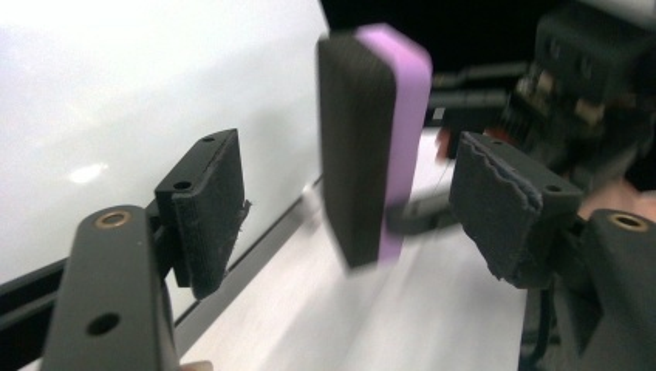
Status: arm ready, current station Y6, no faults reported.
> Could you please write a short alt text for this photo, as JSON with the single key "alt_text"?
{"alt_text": "Blurry view between two black gripper fingers, with a white surface and dark machinery in the background"}
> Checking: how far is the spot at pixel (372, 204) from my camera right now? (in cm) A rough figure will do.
15 centimetres
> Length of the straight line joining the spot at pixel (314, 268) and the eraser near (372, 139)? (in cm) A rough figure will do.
15 centimetres
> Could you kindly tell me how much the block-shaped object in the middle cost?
I'm sorry, but the photo doesn't show what it cost, so I can't tell.
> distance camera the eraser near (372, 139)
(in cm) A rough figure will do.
13 centimetres
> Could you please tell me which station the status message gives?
The status message gives the station as Y6.
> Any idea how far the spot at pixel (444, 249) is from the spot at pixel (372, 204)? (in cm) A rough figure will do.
18 centimetres
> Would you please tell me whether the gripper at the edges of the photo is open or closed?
It is open.
